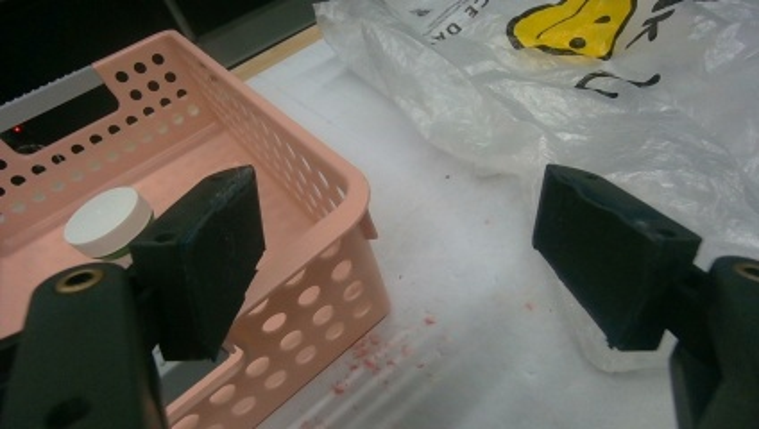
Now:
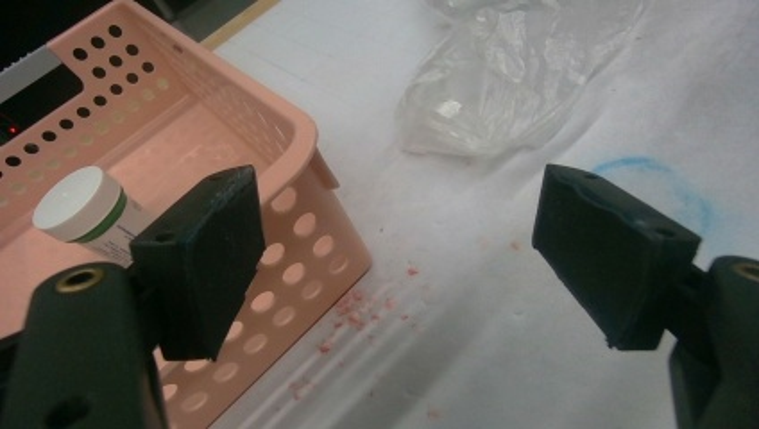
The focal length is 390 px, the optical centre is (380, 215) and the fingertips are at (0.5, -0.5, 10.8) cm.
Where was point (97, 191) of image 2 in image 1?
[131, 213]
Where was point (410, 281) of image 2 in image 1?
[427, 330]
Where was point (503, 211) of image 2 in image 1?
[519, 271]
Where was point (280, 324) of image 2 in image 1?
[301, 362]
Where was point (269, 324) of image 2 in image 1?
[292, 361]
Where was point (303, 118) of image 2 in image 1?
[353, 172]
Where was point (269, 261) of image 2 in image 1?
[304, 302]
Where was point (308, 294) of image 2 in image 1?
[331, 334]
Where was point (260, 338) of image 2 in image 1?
[281, 374]
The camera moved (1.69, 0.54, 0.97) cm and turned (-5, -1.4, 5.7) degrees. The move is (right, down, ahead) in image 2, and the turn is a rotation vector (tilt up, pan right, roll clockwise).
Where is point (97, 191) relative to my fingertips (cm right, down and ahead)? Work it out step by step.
In image 1: (131, 213)
Lens distortion: small
Without the rotation = (131, 213) rotated by (5, 1.4, -5.7) degrees = (143, 203)
Disparity in x = 143 - 97 = 46 px
Pixels from centre = 143 - 380 = -237 px
Depth = (focal length * move right - pixels from centre * move ahead) / disparity = (390 * 1.69 - (-237) * 0.97) / 46 = (659.1 - (-229.89)) / 46 = 888.99 / 46 = 19.3 cm
Right of the camera = (x - centre x) * depth / focal length = (97 - 380) * 19.3 / 390 = -14.0 cm
Down from the camera = (y - centre y) * depth / focal length = (191 - 215) * 19.3 / 390 = -1.2 cm
From the fingertips = (right, down, depth) - fingertips = (-14.0, -1.2, 19.3) - (0.5, -0.5, 10.8) = (-14.5, -0.7, 8.5) cm
Would the fingertips close on that exact spot? no
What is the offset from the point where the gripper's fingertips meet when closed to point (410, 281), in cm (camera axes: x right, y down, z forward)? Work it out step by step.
In image 1: (427, 330)
Lens distortion: small
Without the rotation = (427, 330) rotated by (5, 1.4, -5.7) degrees = (445, 289)
Disparity in x = 445 - 410 = 35 px
Pixels from centre = 445 - 380 = 65 px
Depth = (focal length * move right - pixels from centre * move ahead) / disparity = (390 * 1.69 - 65 * 0.97) / 35 = (659.1 - 63.05) / 35 = 596.05 / 35 = 17.0 cm
Right of the camera = (x - centre x) * depth / focal length = (410 - 380) * 17.0 / 390 = 1.3 cm
Down from the camera = (y - centre y) * depth / focal length = (281 - 215) * 17.0 / 390 = 2.9 cm
From the fingertips = (right, down, depth) - fingertips = (1.3, 2.9, 17.0) - (0.5, -0.5, 10.8) = (0.8, 3.4, 6.2) cm
Would the fingertips close on that exact spot? no
